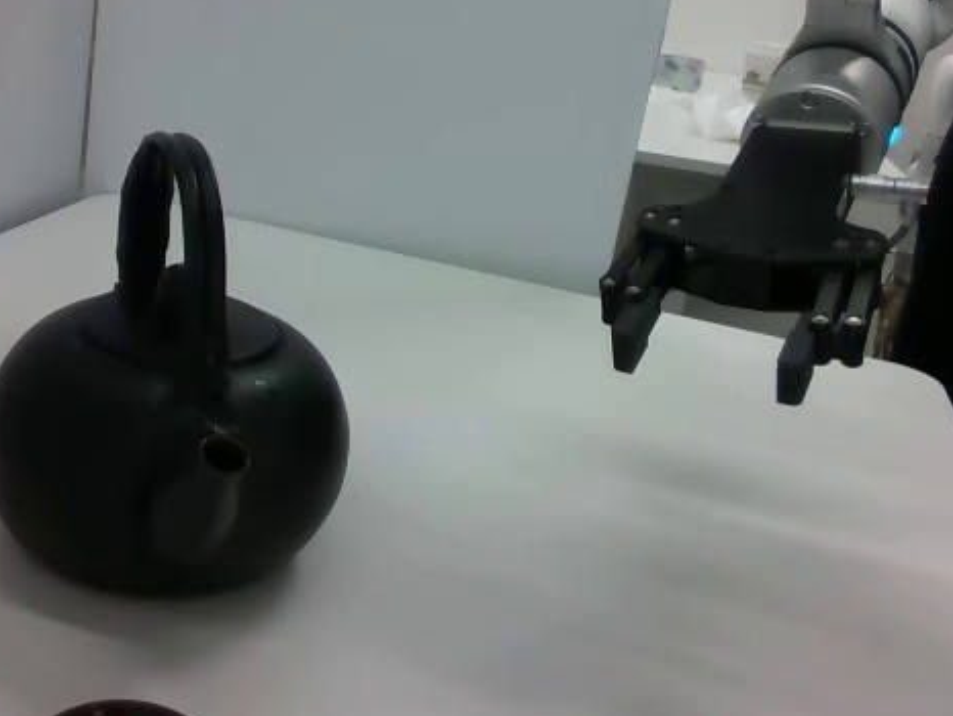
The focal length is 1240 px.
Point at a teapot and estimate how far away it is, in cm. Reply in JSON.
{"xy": [162, 428], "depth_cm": 41.1}
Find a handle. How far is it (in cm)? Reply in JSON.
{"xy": [168, 162], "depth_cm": 43.2}
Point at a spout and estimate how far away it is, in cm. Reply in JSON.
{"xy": [195, 510], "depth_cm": 41.1}
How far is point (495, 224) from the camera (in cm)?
89.5
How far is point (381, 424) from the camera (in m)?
0.616
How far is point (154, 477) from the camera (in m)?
0.407
